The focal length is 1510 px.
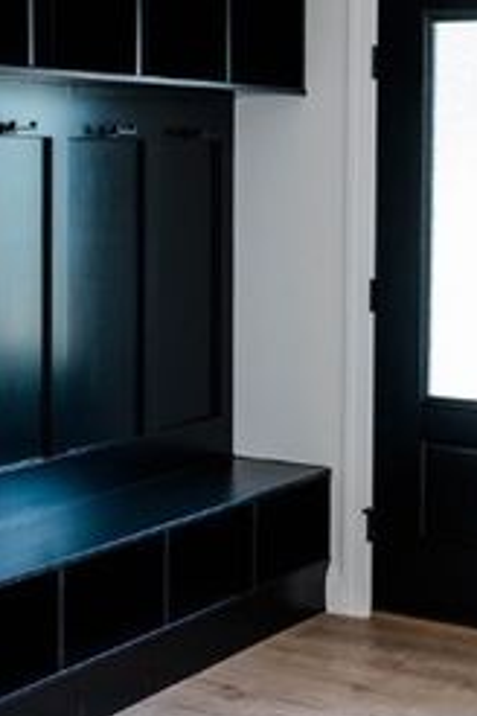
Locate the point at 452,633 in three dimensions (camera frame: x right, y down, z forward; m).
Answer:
(0.67, 0.86, 4.86)

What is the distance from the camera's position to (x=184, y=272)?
493cm

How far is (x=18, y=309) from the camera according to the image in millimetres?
4235

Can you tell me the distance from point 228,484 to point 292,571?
0.36 m

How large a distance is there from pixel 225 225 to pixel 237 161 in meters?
0.23

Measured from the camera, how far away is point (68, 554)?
3.92 m

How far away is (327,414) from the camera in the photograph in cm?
505

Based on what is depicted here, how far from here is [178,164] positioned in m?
4.84

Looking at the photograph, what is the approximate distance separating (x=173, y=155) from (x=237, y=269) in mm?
548

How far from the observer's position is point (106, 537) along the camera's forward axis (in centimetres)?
409

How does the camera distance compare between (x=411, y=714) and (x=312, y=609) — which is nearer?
(x=411, y=714)

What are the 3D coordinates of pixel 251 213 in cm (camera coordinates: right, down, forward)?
(4, -49, 513)

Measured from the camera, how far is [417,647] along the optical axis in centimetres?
472

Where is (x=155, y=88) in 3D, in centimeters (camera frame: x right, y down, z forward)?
(-26, -84, 467)

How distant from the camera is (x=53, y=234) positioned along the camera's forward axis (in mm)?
4323

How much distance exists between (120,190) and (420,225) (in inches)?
37.7

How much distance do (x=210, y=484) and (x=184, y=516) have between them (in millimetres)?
423

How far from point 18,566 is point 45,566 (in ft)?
0.21

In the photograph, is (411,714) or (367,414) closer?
(411,714)

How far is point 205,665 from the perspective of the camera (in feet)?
14.8
